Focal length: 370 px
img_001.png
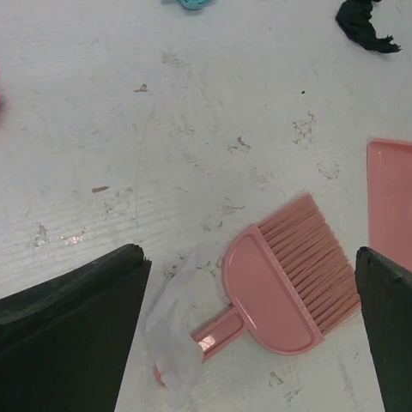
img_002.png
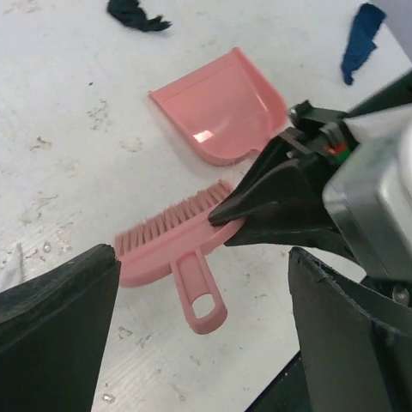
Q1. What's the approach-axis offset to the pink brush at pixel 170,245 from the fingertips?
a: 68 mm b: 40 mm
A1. a: 68 mm

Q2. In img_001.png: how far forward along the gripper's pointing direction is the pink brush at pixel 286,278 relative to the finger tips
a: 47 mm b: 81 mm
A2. b: 81 mm

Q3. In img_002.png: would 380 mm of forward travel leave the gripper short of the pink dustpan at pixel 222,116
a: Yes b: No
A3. b: No

